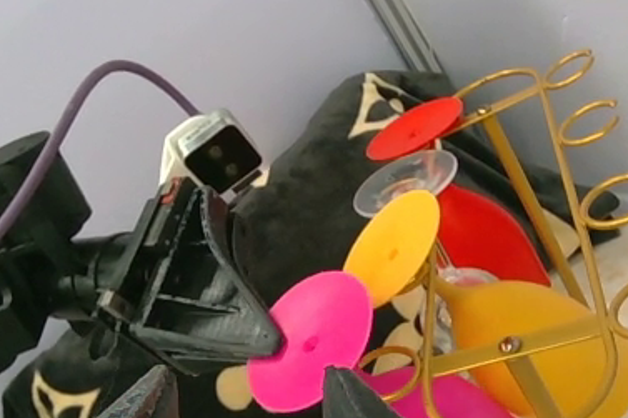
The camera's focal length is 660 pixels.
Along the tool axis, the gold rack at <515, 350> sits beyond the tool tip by 7.6 centimetres.
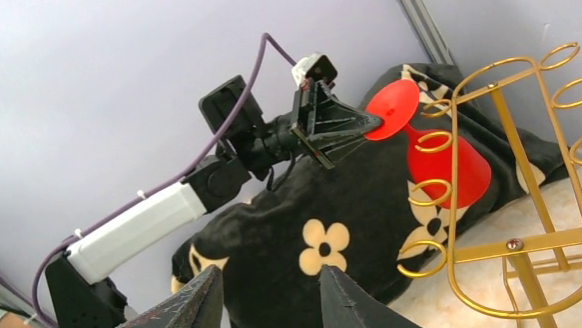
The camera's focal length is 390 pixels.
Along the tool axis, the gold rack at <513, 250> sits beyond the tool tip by 5.4 centimetres.
